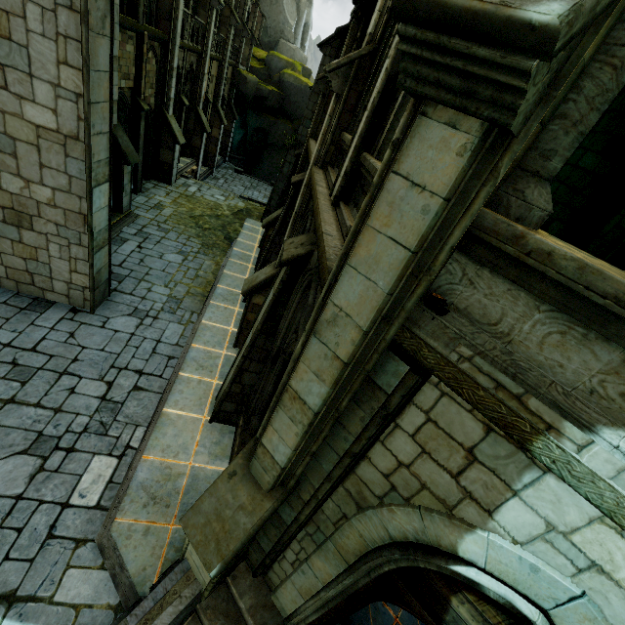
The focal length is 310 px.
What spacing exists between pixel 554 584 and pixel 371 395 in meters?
1.71

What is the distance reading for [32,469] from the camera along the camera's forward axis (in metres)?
5.66

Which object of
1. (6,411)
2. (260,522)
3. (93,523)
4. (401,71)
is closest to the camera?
(401,71)

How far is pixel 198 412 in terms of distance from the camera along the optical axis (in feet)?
24.2

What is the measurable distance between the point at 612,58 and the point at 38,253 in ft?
34.9

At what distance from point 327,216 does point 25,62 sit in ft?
22.0

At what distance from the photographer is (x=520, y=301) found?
6.90 ft

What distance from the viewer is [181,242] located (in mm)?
13711

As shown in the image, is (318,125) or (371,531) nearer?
(371,531)

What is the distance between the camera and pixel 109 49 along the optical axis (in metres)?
6.29

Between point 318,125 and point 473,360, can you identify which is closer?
point 473,360

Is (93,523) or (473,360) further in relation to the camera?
(93,523)

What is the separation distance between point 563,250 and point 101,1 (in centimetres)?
839

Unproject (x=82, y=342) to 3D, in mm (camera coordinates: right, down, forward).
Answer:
(-5939, 769, 8070)

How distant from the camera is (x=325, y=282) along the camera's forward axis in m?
2.72

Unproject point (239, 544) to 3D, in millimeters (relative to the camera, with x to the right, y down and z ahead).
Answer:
(-843, 2686, 3619)

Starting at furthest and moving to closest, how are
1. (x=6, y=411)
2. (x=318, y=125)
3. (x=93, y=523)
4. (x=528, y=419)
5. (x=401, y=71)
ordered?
(x=318, y=125) > (x=6, y=411) > (x=93, y=523) > (x=528, y=419) > (x=401, y=71)

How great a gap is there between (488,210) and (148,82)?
1826cm

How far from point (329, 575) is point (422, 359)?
3189 mm

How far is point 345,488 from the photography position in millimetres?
3316

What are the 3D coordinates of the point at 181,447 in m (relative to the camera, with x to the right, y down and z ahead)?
(-2.77, 2.86, 6.60)

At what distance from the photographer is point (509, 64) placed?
4.13 ft

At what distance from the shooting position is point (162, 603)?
4.59m
